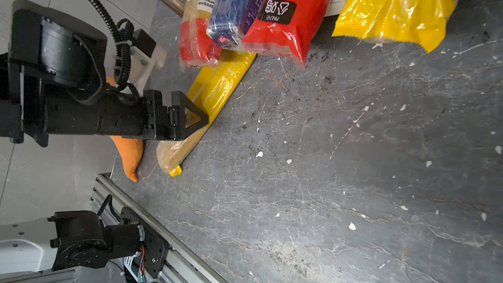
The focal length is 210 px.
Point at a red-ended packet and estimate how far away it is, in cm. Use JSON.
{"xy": [283, 29], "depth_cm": 19.9}
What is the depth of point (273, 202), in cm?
30.2
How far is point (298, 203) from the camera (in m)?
0.281
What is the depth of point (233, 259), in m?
0.328
